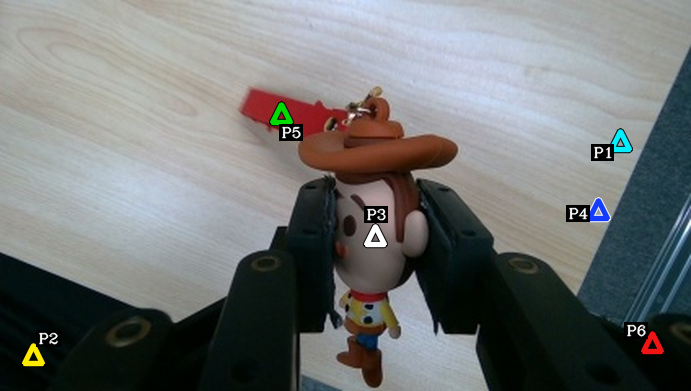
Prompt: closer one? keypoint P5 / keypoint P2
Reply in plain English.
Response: Keypoint P5 is in front.

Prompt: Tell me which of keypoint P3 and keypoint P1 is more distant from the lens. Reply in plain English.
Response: Keypoint P1 sits farther back.

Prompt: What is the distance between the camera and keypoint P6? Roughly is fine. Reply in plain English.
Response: Around 0.06 meters.

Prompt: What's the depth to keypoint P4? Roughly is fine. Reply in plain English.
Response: It's roughly 0.23 meters from the lens.

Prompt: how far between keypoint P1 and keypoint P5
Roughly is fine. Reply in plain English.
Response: Close to 0.22 meters.

